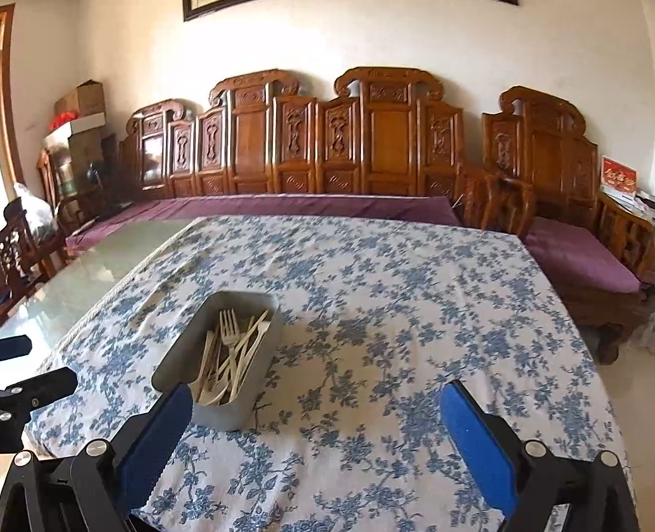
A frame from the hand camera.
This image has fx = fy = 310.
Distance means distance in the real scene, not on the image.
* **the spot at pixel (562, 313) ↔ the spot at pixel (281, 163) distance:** 138.0 cm
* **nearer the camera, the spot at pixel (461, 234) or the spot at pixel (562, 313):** The spot at pixel (562, 313)
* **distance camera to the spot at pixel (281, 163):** 149.2 cm
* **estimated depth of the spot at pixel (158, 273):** 63.5 cm
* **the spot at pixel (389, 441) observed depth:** 29.4 cm
